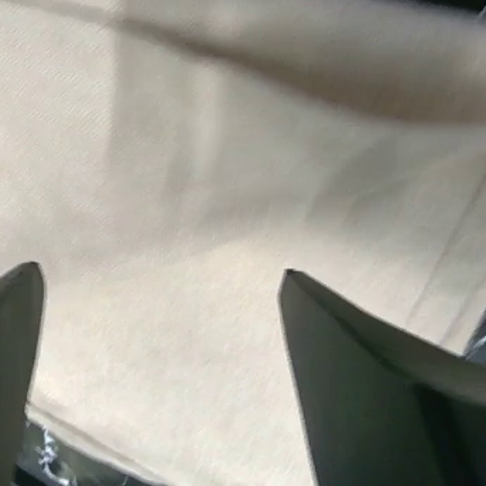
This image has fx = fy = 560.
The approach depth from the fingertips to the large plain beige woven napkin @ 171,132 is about 2 inches.
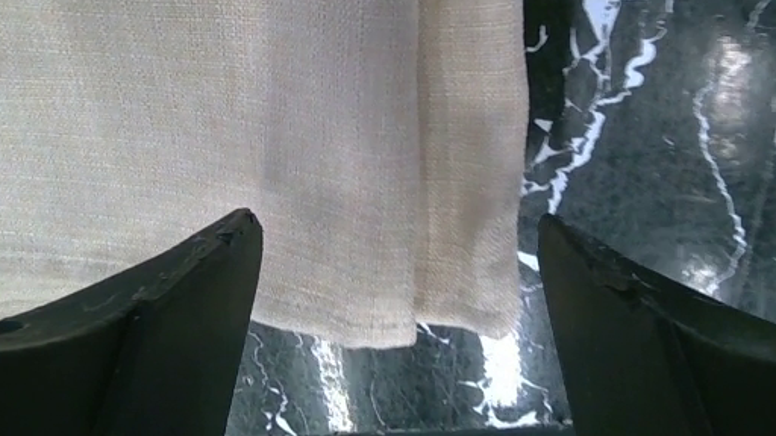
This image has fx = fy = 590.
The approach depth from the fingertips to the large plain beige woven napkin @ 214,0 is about 2 inches.
